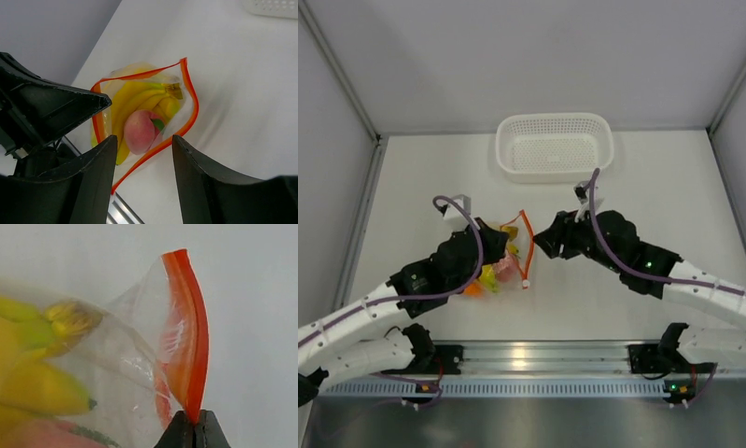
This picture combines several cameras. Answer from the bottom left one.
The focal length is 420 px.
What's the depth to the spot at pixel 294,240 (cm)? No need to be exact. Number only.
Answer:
55
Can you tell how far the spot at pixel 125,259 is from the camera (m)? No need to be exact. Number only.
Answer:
0.41
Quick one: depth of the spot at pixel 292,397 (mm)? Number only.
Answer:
467
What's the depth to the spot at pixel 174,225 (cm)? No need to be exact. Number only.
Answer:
45
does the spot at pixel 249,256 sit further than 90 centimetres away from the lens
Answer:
no
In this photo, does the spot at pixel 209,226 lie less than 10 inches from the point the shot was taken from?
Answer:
no
